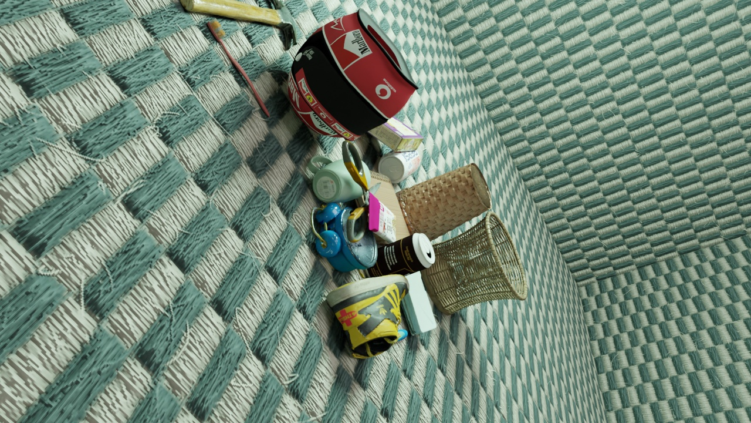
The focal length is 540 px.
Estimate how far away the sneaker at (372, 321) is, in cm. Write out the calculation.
Edges: (367, 277), (367, 358)
True size parallel to the image plane ≈ 14.3 cm
Size in the image = 358 - 277 = 81 px
Distance = focal length * true size / size in the image = 540 * 14.3 / 81 = 95.3 cm
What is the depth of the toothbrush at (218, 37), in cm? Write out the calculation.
Edges: (211, 21), (267, 116)
True size parallel to the image plane ≈ 19.2 cm
Size in the image = sqrt((267 - 211)^2 + (116 - 21)^2) = 110 px
Distance = focal length * true size / size in the image = 540 * 19.2 / 110 = 94.3 cm
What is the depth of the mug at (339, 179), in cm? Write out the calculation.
Edges: (311, 179), (371, 179)
True size parallel to the image plane ≈ 11.3 cm
Size in the image = 371 - 311 = 60 px
Distance = focal length * true size / size in the image = 540 * 11.3 / 60 = 101.7 cm
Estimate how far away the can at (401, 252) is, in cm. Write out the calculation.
Edges: (367, 271), (432, 245)
True size parallel to the image plane ≈ 13.7 cm
Size in the image = sqrt((432 - 367)^2 + (271 - 245)^2) = 70 px
Distance = focal length * true size / size in the image = 540 * 13.7 / 70 = 105.7 cm
